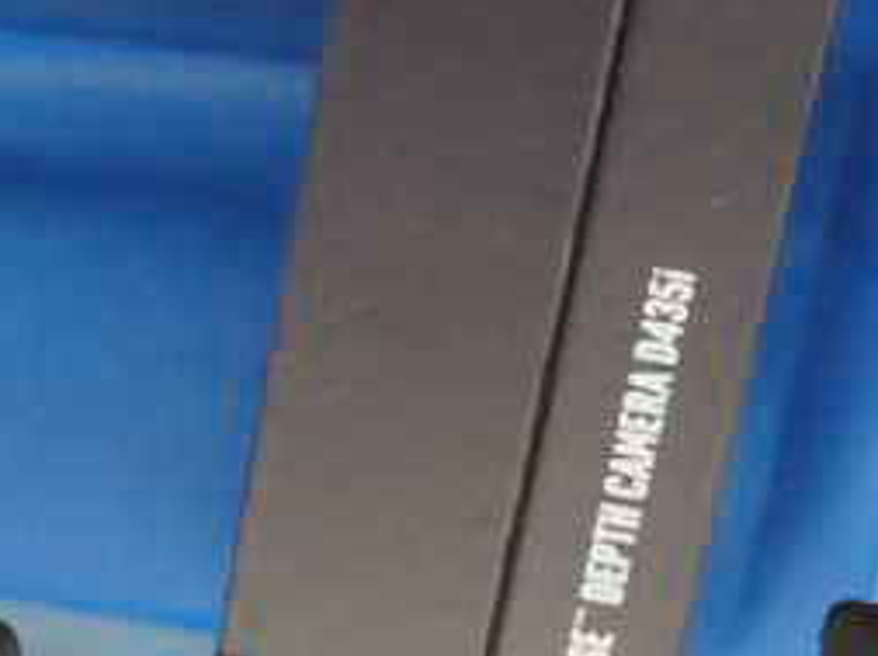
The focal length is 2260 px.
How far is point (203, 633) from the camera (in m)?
0.36
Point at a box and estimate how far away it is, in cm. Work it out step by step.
Pixel: (539, 307)
Edges: (294, 249), (755, 348)
Apparent span = sqrt((755 - 294)**2 + (348 - 249)**2) = 472 px
Physical span ~ 5.1 cm
Distance from the camera = focal length * physical span / apparent span = 2260 * 5.1 / 472 = 24.4 cm
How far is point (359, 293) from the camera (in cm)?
24.4
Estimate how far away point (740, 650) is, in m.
0.35
